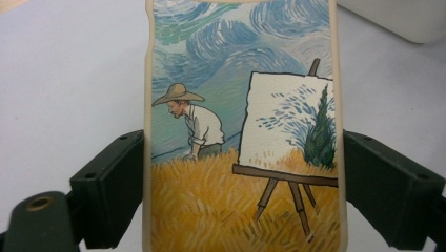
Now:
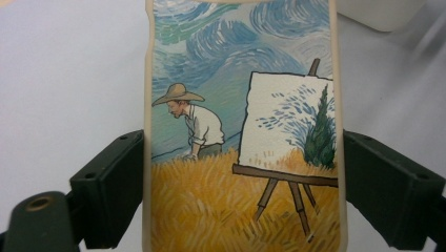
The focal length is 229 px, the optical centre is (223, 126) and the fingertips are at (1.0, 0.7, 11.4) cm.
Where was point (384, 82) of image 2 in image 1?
[417, 93]
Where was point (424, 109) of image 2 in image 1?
out of view
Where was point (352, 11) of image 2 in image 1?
[384, 19]
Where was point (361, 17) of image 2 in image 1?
[395, 27]
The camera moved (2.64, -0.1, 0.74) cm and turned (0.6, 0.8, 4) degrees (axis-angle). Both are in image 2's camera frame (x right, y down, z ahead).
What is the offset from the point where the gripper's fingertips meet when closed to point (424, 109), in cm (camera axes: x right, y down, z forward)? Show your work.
In image 1: out of view, so can't triangulate
Depth by eye ≈ 18.4 cm
Right of the camera ≈ 16.4 cm
Down from the camera ≈ -1.3 cm
Offset = (right, down, depth) − fingertips = (16.4, -1.3, 18.4) − (1.0, 0.7, 11.4) = (15.4, -2.0, 7.0) cm
Would the fingertips close on that exact spot? no
